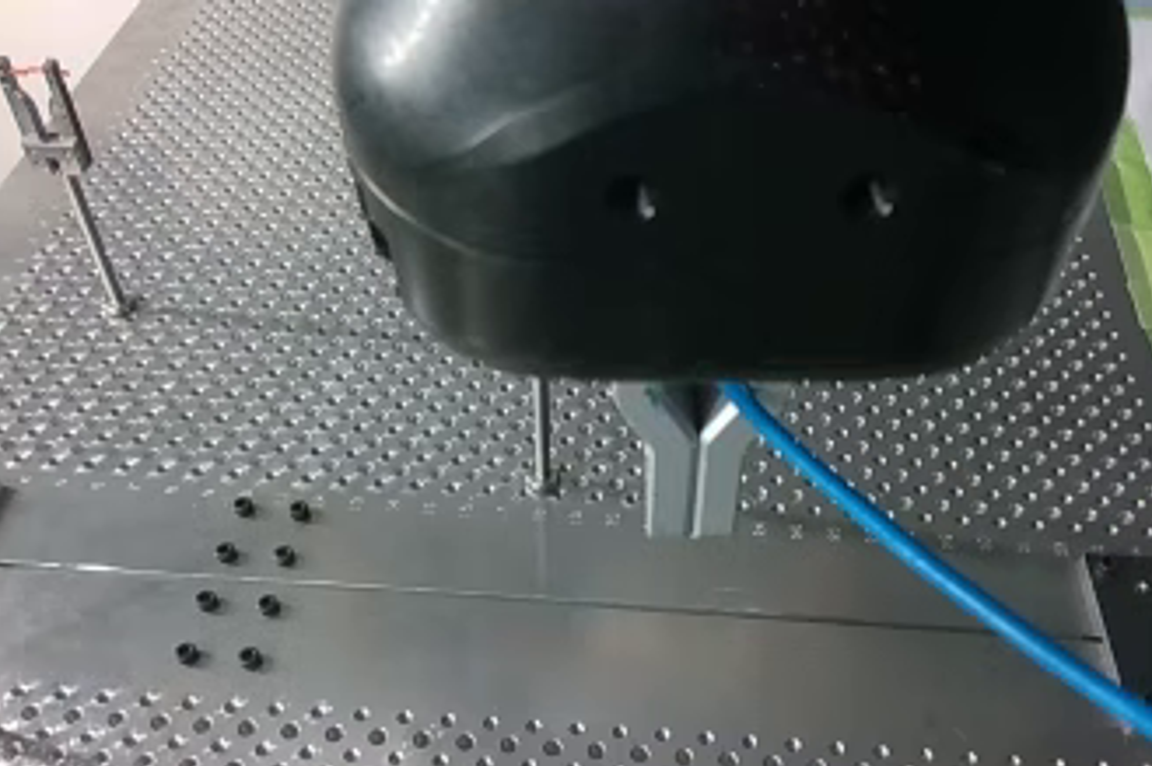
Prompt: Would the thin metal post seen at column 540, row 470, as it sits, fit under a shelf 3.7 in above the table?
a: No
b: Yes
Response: b

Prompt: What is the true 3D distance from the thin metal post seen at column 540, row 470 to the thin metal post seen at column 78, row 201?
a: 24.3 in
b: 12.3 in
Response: b

